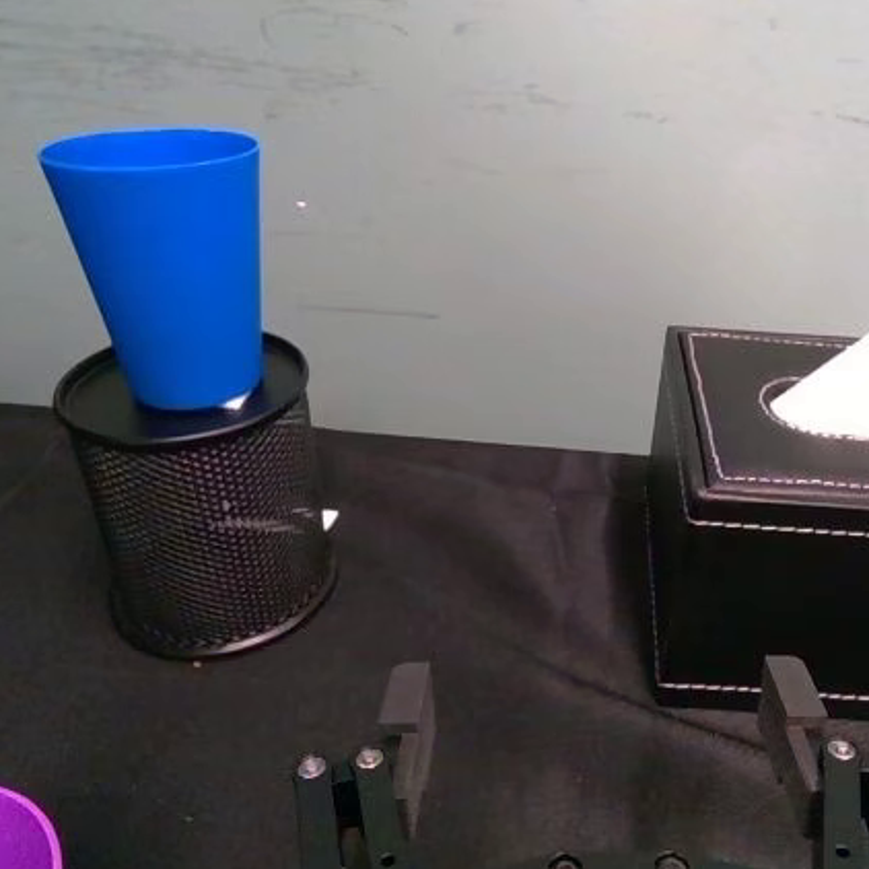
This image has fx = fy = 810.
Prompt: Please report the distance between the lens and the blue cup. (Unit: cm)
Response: 22.7

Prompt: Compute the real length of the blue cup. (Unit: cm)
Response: 9.2

